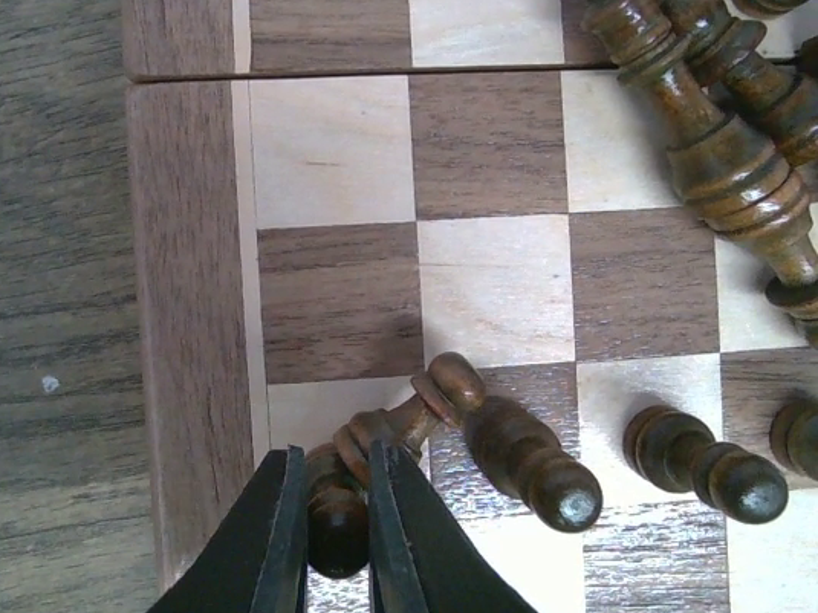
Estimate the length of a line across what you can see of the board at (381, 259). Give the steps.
True size ≈ 12.3 cm
Edge pixels: (138, 259), (754, 259)
Apparent size = 754 - 138 = 616 px
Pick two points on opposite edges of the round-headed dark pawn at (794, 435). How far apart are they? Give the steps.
True size ≈ 1.4 cm
Edge pixels: (794, 402), (794, 471)
Apparent size = 471 - 402 = 69 px
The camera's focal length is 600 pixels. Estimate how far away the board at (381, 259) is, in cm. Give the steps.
Depth = focal length · true size / apparent size = 600 · 12.3 / 616 = 12.0 cm
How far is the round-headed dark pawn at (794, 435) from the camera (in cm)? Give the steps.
Depth = focal length · true size / apparent size = 600 · 1.4 / 69 = 12.2 cm
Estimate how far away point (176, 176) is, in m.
0.113
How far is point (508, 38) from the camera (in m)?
0.117
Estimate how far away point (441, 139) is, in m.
0.117
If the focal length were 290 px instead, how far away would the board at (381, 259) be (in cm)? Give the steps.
Depth = focal length · true size / apparent size = 290 · 12.3 / 616 = 5.8 cm
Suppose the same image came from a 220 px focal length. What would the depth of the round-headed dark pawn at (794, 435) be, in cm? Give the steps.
Depth = focal length · true size / apparent size = 220 · 1.4 / 69 = 4.5 cm
